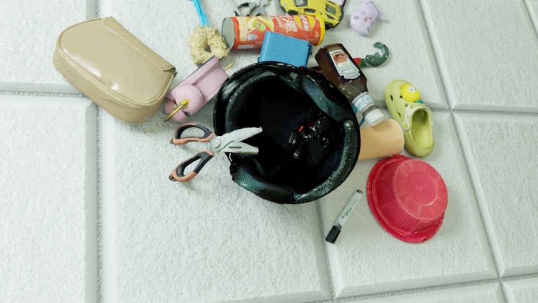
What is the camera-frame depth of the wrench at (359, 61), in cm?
130.7
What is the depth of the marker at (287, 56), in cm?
124.5
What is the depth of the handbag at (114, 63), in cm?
102.7
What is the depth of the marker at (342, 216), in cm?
113.1
